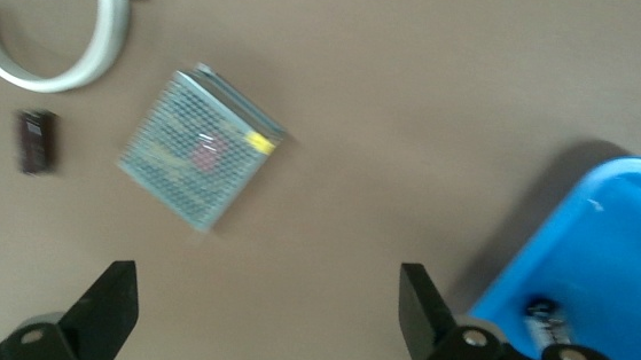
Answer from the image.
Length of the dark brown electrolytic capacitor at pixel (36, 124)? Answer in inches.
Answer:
About 2.5 inches.
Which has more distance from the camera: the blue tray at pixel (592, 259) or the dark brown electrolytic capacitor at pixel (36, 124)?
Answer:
I think the dark brown electrolytic capacitor.
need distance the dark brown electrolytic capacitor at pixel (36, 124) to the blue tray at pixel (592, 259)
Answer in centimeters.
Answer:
Around 52.4 centimeters.
